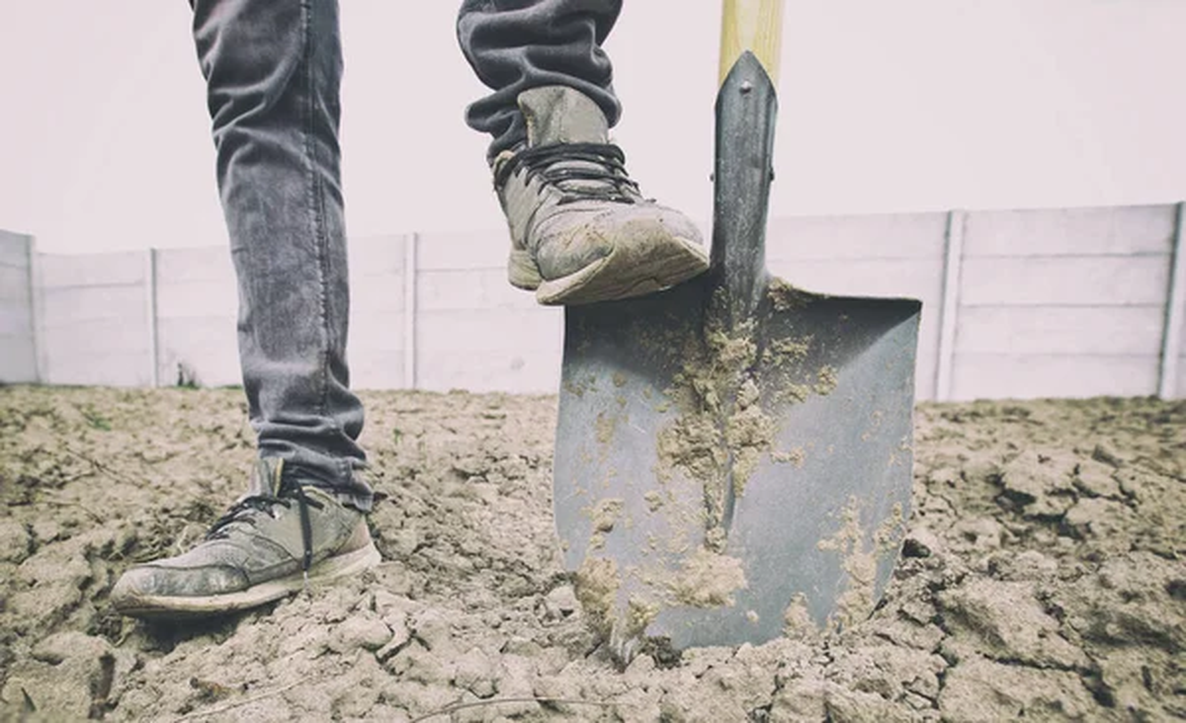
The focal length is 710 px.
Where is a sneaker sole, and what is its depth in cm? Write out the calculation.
Position in the image: (252, 593)
Edges: (121, 613), (380, 560)
Span in pixels = √((380 − 121)² + (613 − 560)²) = 264 px
Real span ≈ 26.4 cm
Depth = focal length × real span ÷ span in pixels = 710 × 26.4 ÷ 264 = 71.0 cm
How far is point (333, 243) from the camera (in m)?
0.80
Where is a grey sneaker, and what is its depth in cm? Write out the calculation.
Position in the image: (254, 554)
Edges: (113, 605), (360, 512)
Span in pixels = √((360 − 113)² + (605 − 512)²) = 264 px
Real span ≈ 27.7 cm
Depth = focal length × real span ÷ span in pixels = 710 × 27.7 ÷ 264 = 74.5 cm
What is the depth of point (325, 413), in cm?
79.3
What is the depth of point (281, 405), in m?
0.77
